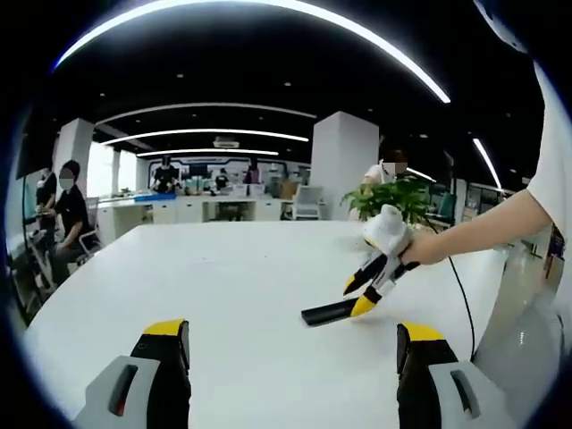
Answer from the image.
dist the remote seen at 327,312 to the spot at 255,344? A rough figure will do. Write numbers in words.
Fourteen centimetres.
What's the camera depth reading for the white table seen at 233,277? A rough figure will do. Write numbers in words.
Forty-six centimetres.
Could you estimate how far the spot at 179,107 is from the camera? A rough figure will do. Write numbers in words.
Two hundred forty-three centimetres.
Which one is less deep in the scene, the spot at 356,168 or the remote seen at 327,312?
The remote seen at 327,312.
